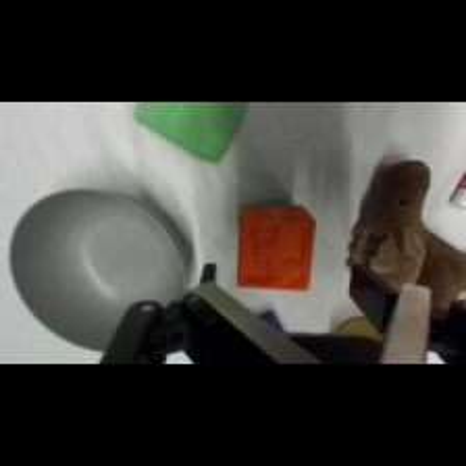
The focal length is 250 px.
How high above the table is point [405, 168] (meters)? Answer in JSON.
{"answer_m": 0.036}

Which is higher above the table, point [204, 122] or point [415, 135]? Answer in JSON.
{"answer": "point [204, 122]"}

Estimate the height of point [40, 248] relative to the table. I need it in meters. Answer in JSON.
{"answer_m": 0.042}

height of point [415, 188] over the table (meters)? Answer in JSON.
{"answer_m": 0.044}

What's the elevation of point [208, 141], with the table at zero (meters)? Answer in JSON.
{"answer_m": 0.024}

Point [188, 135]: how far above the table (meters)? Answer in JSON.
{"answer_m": 0.037}

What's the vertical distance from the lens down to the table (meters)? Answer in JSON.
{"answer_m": 0.280}

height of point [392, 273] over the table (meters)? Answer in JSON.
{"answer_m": 0.052}

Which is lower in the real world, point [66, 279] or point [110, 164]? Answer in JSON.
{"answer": "point [110, 164]"}

